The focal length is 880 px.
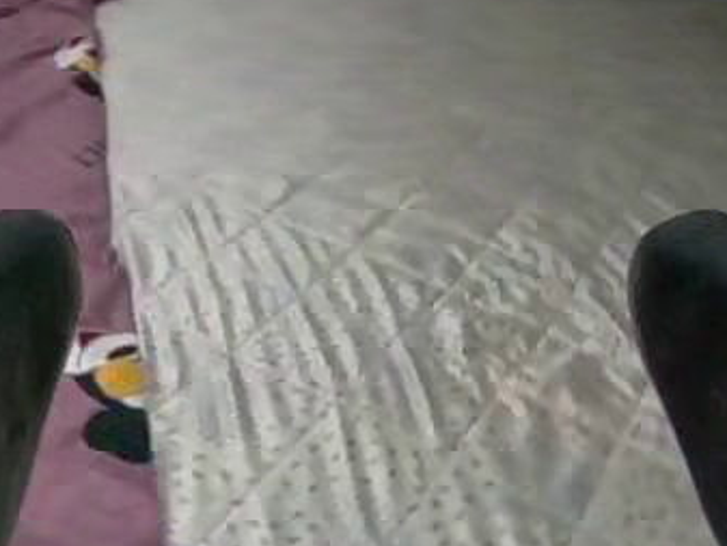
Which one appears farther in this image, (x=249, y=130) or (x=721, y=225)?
(x=249, y=130)

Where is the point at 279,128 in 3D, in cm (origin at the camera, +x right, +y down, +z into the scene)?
(-9.5, -16.1, 96.5)

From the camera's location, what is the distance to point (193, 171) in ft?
2.831

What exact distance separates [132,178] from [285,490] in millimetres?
389

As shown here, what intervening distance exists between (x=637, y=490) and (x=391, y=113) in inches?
22.00

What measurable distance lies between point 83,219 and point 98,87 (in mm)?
267

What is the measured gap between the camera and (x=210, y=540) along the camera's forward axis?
533 millimetres

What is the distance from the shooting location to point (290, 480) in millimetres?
580

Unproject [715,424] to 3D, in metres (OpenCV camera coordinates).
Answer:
(0.034, 0.014, 0.088)

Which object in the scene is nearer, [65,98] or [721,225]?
[721,225]

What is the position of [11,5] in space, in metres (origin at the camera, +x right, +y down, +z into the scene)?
(-0.426, -0.323, 1.014)

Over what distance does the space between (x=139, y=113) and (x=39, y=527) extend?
1.821 feet

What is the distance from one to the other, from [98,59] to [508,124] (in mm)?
498

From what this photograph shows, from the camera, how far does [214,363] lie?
2.141 feet

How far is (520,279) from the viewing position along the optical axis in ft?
2.662

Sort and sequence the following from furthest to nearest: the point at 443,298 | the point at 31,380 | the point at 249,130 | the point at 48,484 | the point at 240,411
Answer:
the point at 249,130, the point at 443,298, the point at 240,411, the point at 48,484, the point at 31,380

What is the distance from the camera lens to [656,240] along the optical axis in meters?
0.100

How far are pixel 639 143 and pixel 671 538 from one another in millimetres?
611

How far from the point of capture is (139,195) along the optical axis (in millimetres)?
811

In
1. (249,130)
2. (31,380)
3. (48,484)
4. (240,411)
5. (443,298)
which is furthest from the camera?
(249,130)

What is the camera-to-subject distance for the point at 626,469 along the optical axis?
0.641 meters

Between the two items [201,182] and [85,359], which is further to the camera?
[201,182]

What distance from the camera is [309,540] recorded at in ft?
1.792
